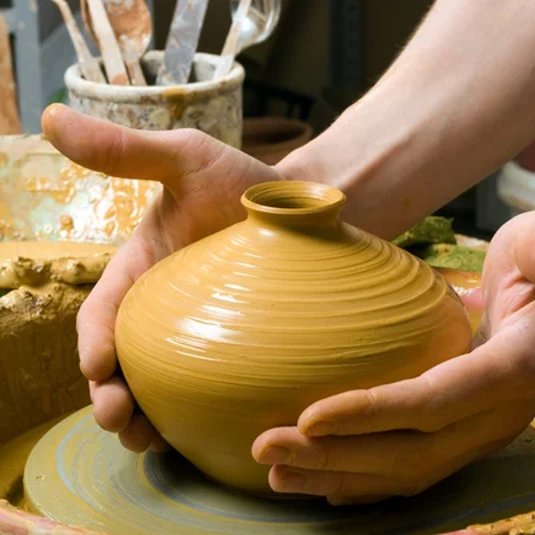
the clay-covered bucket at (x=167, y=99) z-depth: 43.5 in.
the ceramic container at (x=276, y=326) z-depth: 23.9 in.
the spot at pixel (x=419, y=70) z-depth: 29.7 in.
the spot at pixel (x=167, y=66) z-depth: 48.3 in.
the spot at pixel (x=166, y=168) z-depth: 26.7 in.
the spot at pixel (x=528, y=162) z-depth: 60.9 in.
